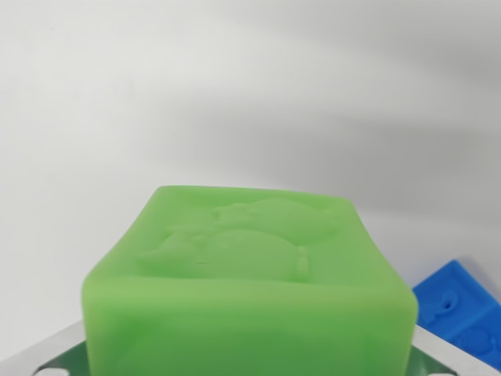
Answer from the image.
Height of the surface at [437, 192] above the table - 0.000 meters
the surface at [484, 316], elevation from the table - 0.051 meters
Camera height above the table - 0.243 meters
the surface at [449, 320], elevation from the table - 0.042 meters
